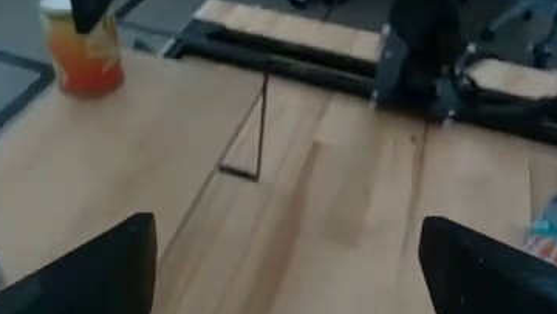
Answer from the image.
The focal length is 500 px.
From the surface at (454, 121) to the surface at (104, 64) it is 50.0 centimetres.
The surface at (105, 297) sits 7.5 centimetres from the camera.
The depth of the surface at (545, 50) is 227.8 centimetres.
Of the two, the surface at (415, 249) and the surface at (104, 64), the farther is the surface at (415, 249).
